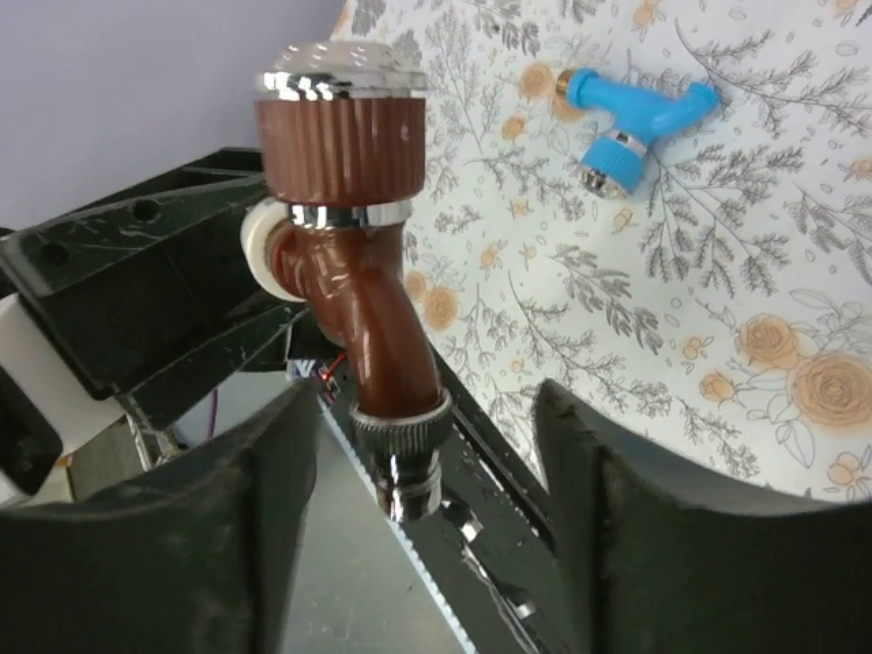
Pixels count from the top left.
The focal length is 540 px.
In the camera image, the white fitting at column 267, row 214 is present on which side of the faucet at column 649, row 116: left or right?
left
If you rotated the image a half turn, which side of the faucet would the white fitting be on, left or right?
right
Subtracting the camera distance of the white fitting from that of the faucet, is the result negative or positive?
positive
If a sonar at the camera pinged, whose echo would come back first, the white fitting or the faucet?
the white fitting
